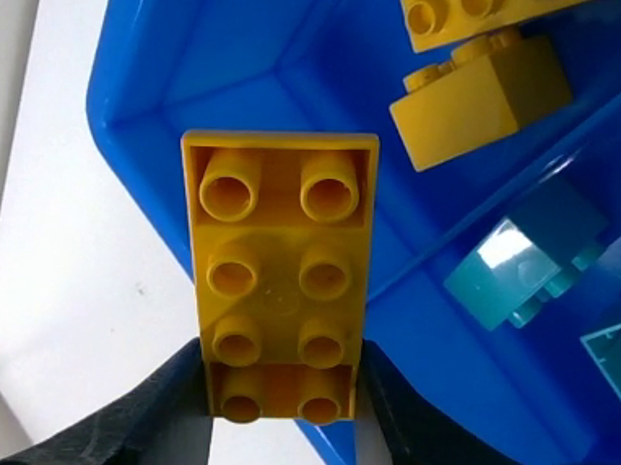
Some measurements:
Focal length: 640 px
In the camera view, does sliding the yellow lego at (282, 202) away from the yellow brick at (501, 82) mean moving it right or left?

left

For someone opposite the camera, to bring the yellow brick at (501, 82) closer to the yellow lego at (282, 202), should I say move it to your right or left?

right

